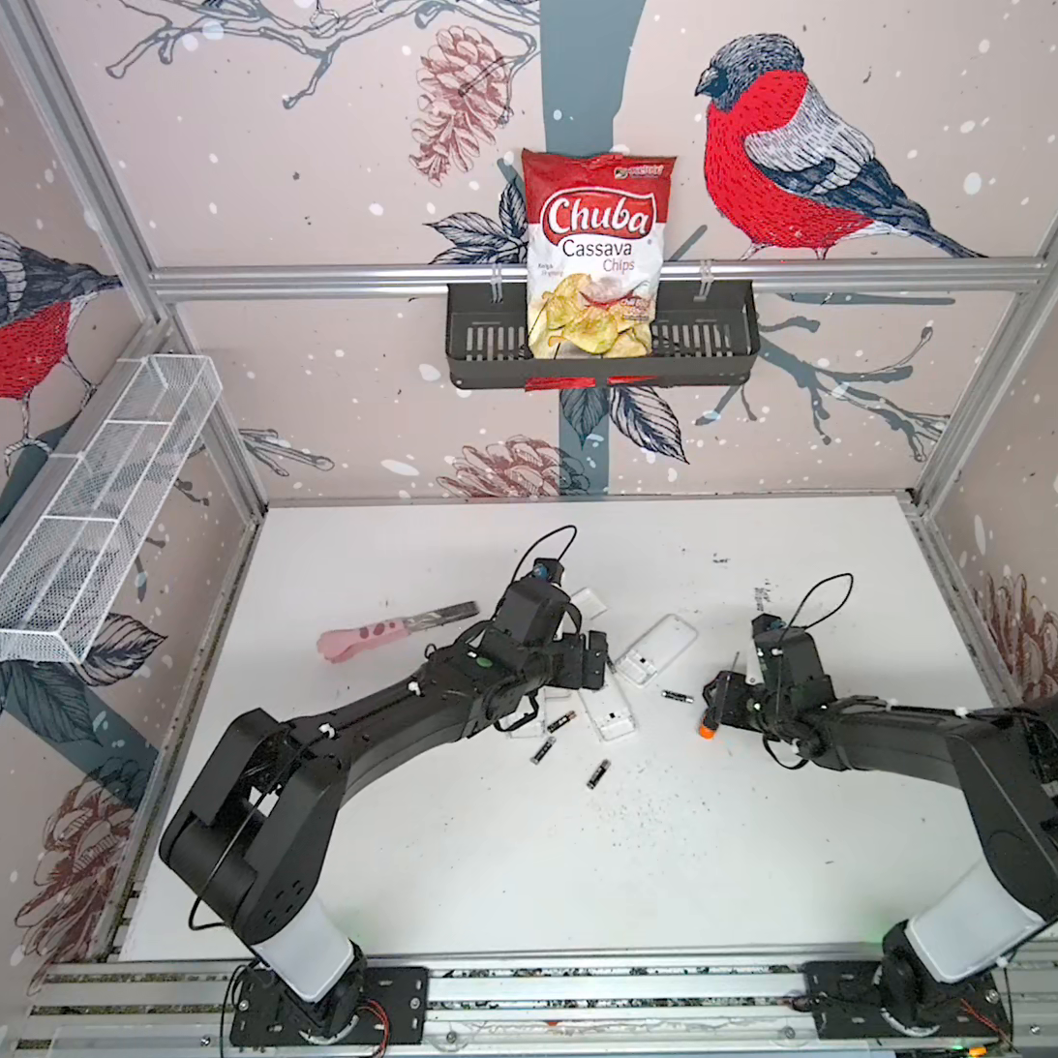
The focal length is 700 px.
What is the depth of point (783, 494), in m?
1.292
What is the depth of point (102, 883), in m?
0.864
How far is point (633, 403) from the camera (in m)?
1.148
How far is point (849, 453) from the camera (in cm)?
122.3
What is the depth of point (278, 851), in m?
0.449
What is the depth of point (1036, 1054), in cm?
72.1
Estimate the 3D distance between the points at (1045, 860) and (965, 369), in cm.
85.5
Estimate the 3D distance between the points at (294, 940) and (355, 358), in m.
0.802
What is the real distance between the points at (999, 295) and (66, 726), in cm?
133.2
